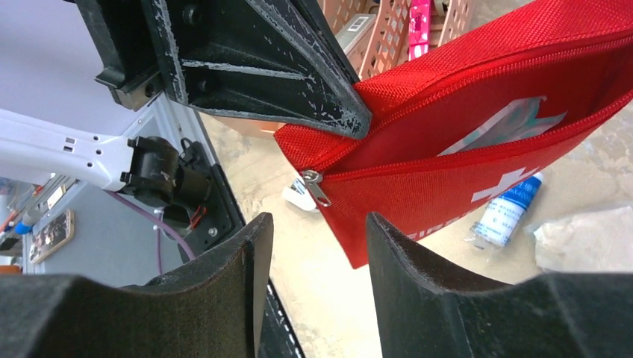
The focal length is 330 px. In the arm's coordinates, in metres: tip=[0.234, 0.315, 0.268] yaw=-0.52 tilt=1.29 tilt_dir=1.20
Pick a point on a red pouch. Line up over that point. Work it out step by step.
Red pouch: at (552, 51)
Going straight down, the gripper lands at: (353, 233)
Gap right in the image: about 0.101 m
Gap up in the image: about 0.047 m
Image right, in the arm's axes = (cos(yaw), sin(yaw)) = (cos(-0.52), sin(-0.52)) = (0.868, -0.497)
Image up, in the arm's axes = (-sin(yaw), cos(yaw)) = (0.497, 0.868)
Move = gap right * image right + gap up * image up = 0.101 * (0.868, -0.497) + 0.047 * (0.497, 0.868) = (0.111, -0.009) m
New position = tip + move = (0.234, 0.315) + (0.111, -0.009) = (0.345, 0.306) m
Distance to move = sqrt(0.111^2 + (-0.009)^2) = 0.111 m
Lined up before moving (within 0.02 m)? 0.111 >= 0.02, so no
